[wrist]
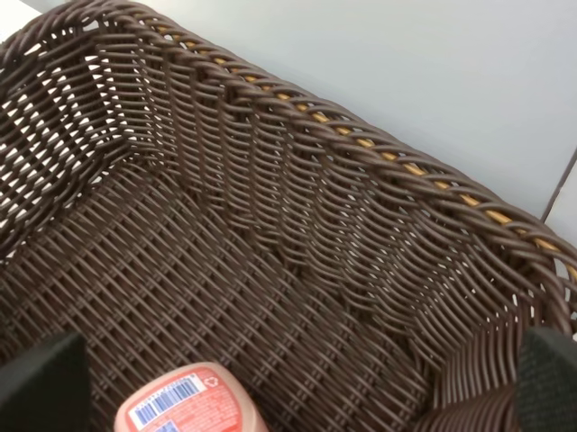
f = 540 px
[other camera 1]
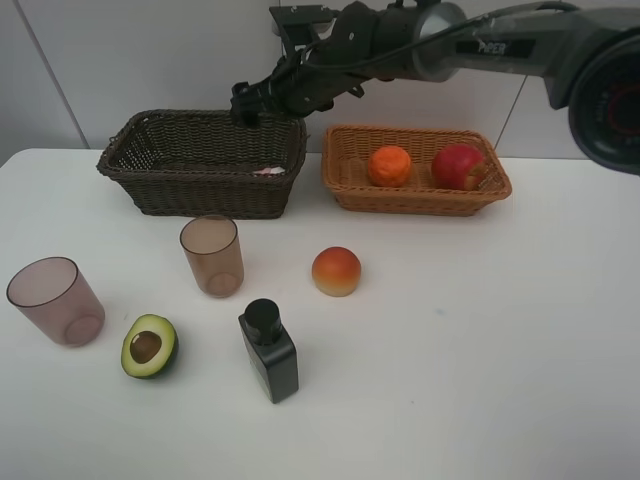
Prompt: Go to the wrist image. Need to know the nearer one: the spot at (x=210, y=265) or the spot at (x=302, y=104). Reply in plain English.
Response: Of the spot at (x=210, y=265) and the spot at (x=302, y=104), the camera is closer to the spot at (x=302, y=104).

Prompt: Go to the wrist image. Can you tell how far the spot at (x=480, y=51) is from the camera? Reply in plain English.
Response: The camera's distance to the spot at (x=480, y=51) comes out to 27.7cm.

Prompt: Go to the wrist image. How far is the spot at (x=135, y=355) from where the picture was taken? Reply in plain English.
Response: The picture puts the spot at (x=135, y=355) at a depth of 33.1cm.

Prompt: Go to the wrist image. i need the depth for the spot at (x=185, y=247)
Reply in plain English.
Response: The camera sees the spot at (x=185, y=247) at a depth of 36.8cm.

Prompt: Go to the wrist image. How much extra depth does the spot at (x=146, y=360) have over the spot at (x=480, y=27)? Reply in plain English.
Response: The range offset of the spot at (x=146, y=360) beyond the spot at (x=480, y=27) is 5.8cm.

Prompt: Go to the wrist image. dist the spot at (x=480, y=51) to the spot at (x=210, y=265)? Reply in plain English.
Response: The distance separating the spot at (x=480, y=51) and the spot at (x=210, y=265) is roughly 20.6cm.

